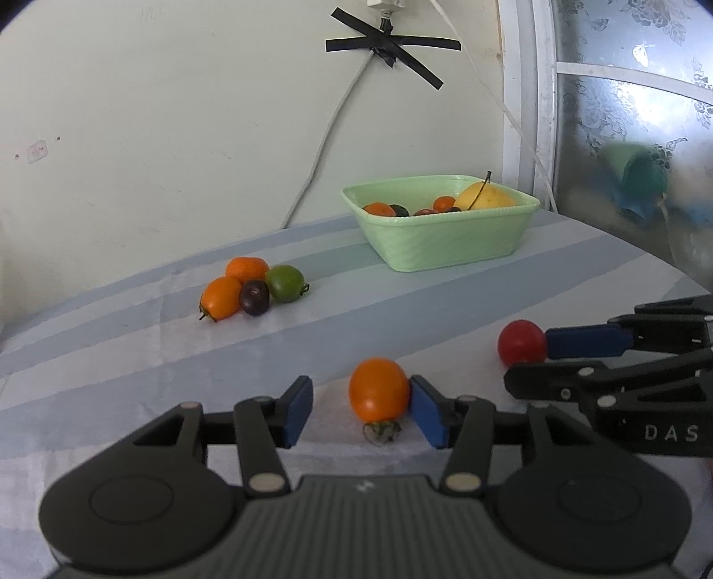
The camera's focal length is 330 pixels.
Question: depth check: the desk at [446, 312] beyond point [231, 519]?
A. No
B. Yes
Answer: B

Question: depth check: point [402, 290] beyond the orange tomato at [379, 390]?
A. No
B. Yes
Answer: B

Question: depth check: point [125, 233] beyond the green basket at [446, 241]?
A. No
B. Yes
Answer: B

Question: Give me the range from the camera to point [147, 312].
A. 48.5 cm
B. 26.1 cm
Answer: B

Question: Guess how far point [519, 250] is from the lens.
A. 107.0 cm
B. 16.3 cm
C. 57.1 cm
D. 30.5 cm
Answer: D

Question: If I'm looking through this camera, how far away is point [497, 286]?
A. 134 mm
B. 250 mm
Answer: B

